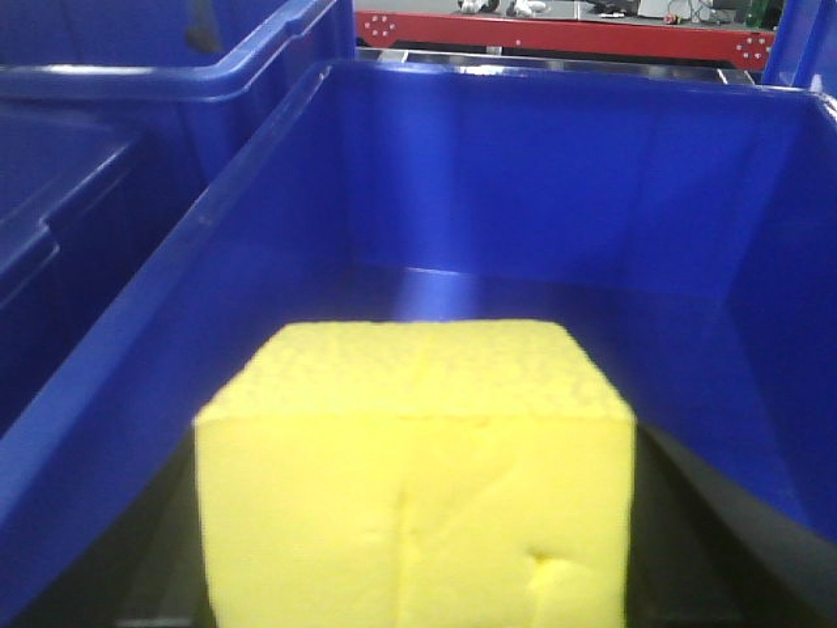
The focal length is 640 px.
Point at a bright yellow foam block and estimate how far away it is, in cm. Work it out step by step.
Position in the image: (402, 474)
Opposite edges: (198, 474), (632, 474)
Apparent size = 632 − 198 = 434 px
Actual size ≈ 5.6 cm
Distance from the camera = focal length × actual size / apparent size = 640 × 5.6 / 434 = 8.3 cm
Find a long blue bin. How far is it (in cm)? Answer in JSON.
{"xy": [402, 192], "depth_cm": 50.2}
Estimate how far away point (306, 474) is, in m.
0.080
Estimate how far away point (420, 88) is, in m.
0.456
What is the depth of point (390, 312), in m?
0.497
